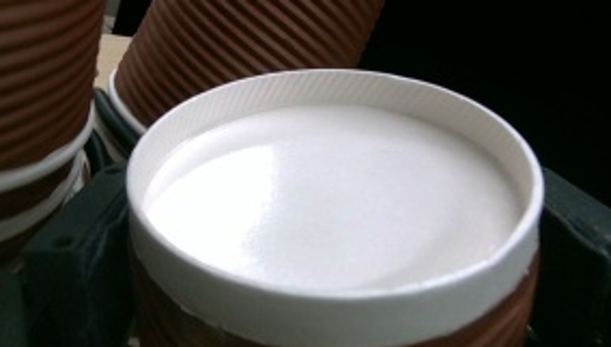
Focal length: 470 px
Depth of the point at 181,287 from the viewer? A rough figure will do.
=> approximately 6 cm
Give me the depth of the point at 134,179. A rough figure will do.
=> approximately 8 cm
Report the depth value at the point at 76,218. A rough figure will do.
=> approximately 7 cm
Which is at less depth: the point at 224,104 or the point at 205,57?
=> the point at 224,104
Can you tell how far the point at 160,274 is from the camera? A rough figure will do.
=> approximately 6 cm
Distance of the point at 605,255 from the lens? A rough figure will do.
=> approximately 7 cm
